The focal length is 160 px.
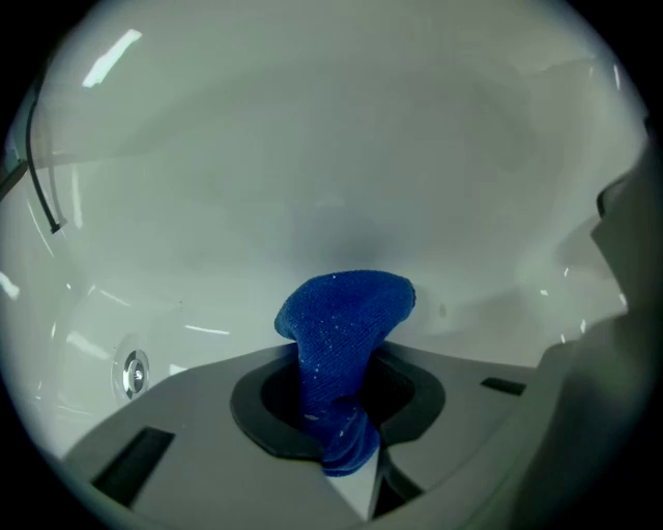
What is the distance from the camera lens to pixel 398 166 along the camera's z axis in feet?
0.353

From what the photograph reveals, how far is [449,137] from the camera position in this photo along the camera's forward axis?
3.72 inches

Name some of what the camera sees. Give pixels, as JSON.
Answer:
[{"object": "blue knitted cloth", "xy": [346, 311]}]
